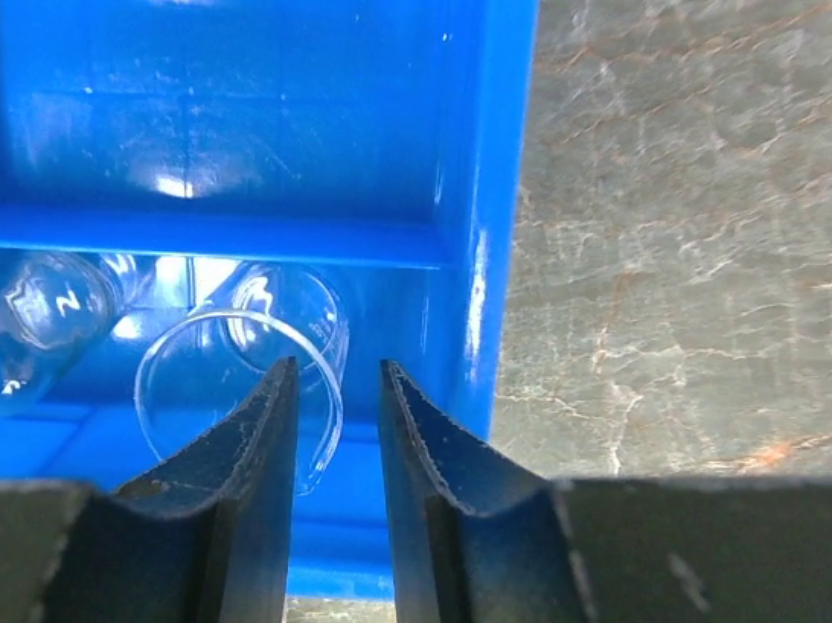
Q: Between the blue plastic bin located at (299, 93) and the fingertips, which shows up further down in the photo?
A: the fingertips
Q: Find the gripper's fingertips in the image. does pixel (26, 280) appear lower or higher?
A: higher
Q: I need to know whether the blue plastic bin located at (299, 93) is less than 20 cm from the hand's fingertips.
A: yes
